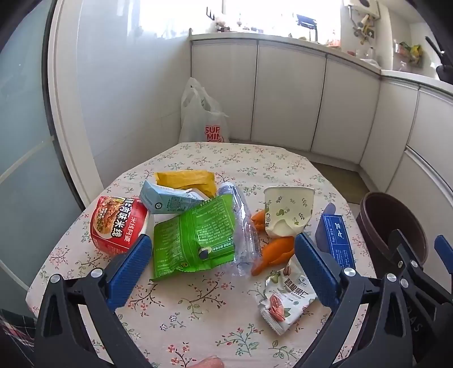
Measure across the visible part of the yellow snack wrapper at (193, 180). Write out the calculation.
True size: about 12.2 cm
Edges: (160, 172), (215, 186)
Size in the image = sqrt((215 - 160)^2 + (186 - 172)^2) = 57 px
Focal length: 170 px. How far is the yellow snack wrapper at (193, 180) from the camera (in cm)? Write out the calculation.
Distance from the camera = focal length * true size / size in the image = 170 * 12.2 / 57 = 36.4 cm
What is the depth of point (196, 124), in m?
0.881
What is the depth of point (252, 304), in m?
0.191
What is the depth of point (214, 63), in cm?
84.3
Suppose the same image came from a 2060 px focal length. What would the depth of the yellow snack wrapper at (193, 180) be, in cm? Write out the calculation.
Distance from the camera = focal length * true size / size in the image = 2060 * 12.2 / 57 = 440.9 cm
